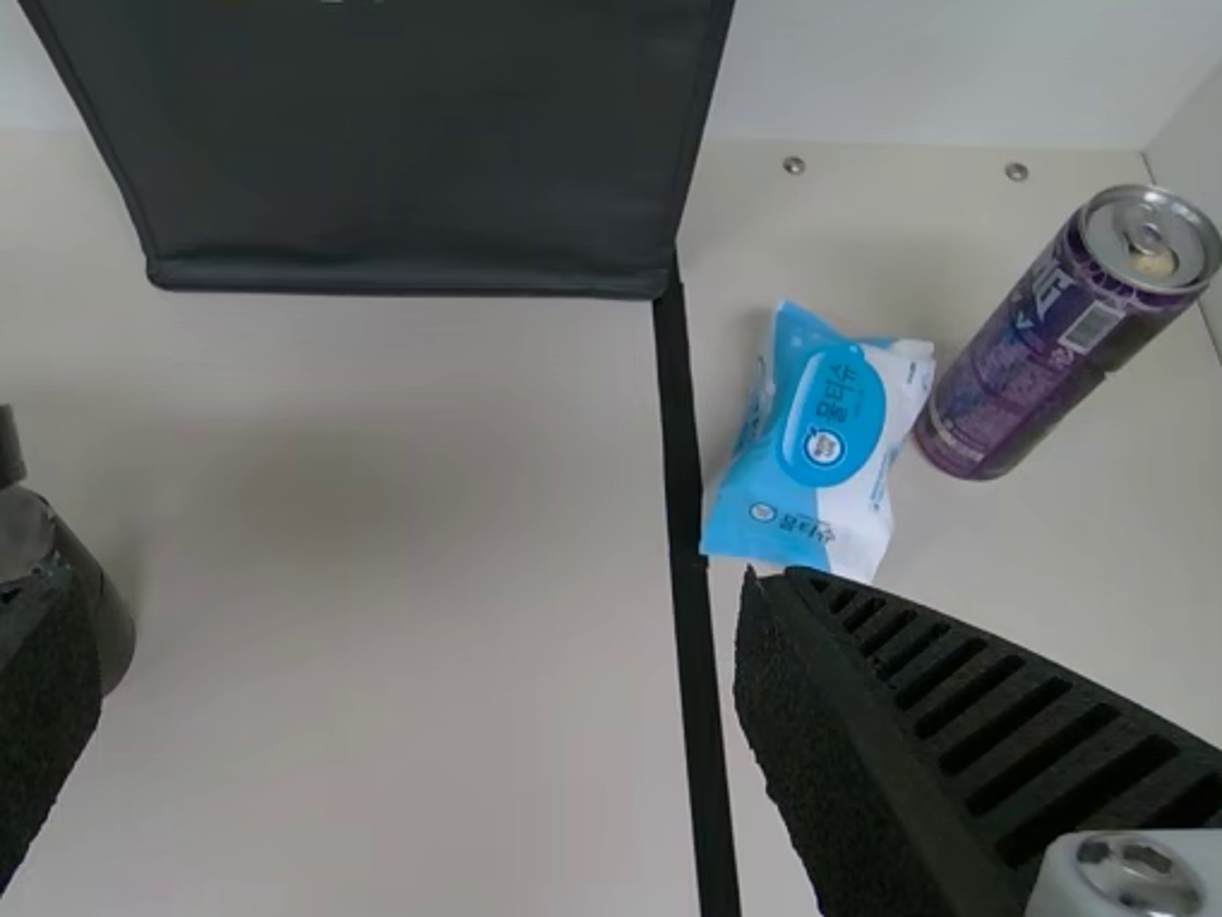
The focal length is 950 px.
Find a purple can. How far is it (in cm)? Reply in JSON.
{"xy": [1134, 260], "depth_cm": 36.3}
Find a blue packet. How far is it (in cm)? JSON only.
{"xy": [834, 404], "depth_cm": 44.4}
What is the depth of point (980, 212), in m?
0.572
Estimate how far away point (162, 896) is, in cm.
40.0
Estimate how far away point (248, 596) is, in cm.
45.9
